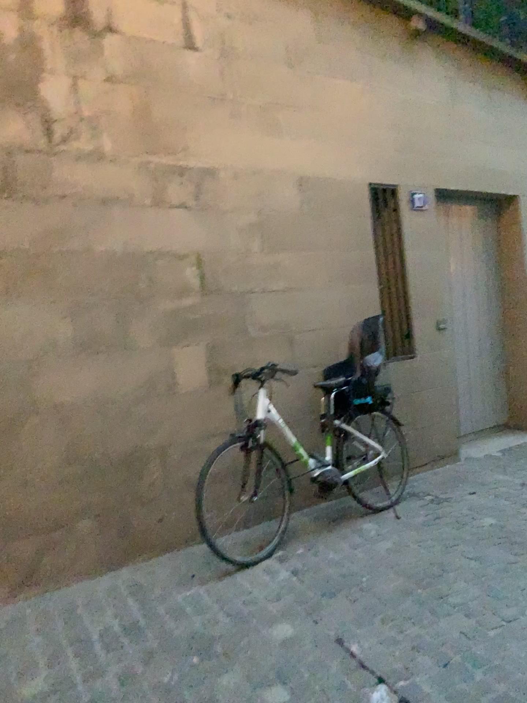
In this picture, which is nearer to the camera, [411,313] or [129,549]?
[129,549]

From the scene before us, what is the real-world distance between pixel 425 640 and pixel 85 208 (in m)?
2.74

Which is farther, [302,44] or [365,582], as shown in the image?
[302,44]

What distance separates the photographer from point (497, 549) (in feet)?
10.4

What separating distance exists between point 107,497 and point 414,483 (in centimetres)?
237

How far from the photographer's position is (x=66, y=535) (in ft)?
10.1

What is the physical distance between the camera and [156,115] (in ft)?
11.7

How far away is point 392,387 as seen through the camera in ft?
15.7

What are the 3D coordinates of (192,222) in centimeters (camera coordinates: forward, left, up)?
(368, 45, 77)

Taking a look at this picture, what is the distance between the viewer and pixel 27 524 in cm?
297

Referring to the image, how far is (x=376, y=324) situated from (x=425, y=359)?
0.75 metres

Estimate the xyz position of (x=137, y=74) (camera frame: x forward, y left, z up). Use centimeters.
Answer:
(350, 76, 163)

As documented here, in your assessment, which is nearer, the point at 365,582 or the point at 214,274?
the point at 365,582

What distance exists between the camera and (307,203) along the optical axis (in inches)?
168

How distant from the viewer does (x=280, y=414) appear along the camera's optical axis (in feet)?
13.0

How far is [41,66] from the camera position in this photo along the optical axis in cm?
316

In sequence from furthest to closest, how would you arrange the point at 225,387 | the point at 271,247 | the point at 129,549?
the point at 271,247 > the point at 225,387 > the point at 129,549

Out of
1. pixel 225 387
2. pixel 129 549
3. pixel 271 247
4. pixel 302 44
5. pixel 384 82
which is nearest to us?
pixel 129 549

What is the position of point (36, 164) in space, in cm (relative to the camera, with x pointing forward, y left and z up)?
(311, 122, 96)

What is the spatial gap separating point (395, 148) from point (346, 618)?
12.2 ft

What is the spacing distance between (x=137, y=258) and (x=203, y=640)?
2075 mm

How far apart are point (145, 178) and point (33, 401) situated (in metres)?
1.47

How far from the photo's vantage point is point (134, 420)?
3.37 metres
